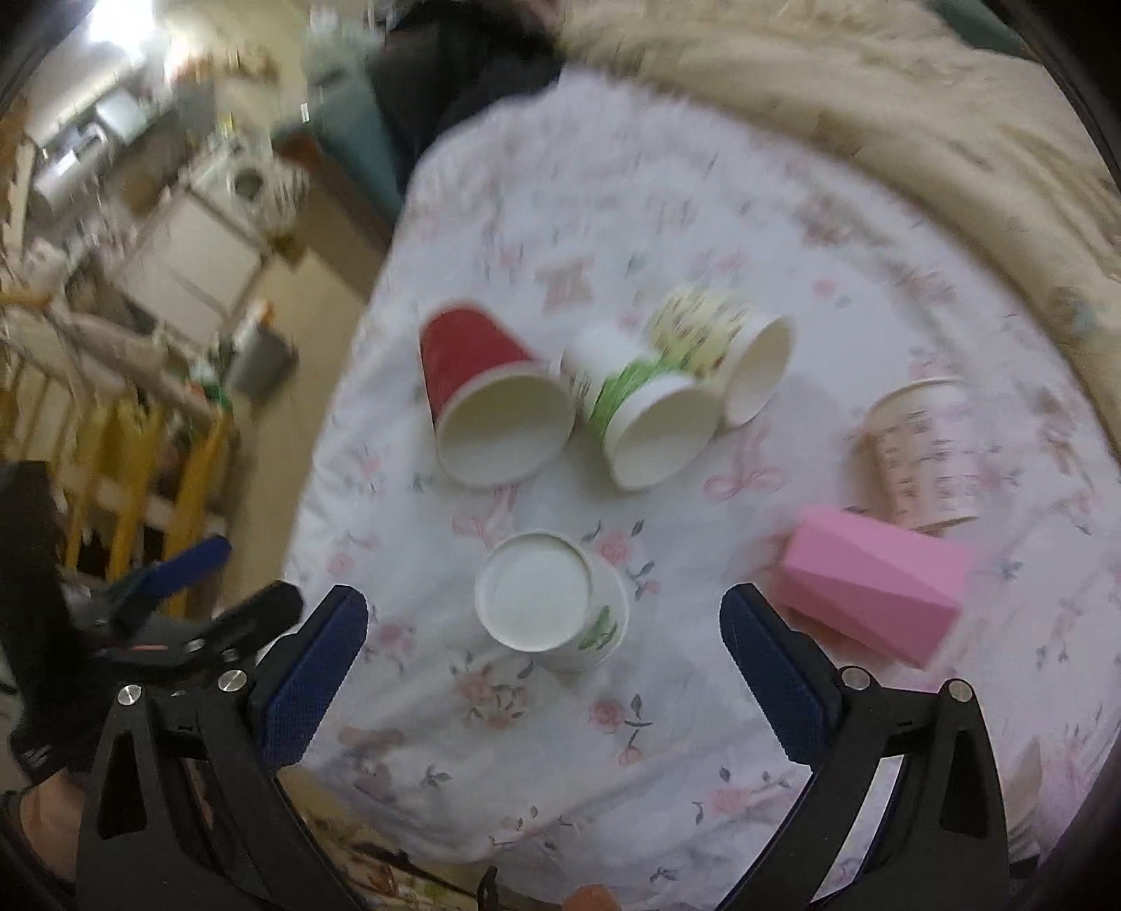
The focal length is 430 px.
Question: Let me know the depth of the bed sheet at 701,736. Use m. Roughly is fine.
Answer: 0.18 m

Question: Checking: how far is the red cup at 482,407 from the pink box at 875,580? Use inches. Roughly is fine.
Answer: 9 in

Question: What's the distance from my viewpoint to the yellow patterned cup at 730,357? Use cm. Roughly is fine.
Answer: 21 cm

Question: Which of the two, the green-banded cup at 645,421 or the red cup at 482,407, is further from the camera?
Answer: The red cup

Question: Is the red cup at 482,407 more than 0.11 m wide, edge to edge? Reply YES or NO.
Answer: NO

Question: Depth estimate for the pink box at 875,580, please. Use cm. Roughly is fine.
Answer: 14 cm

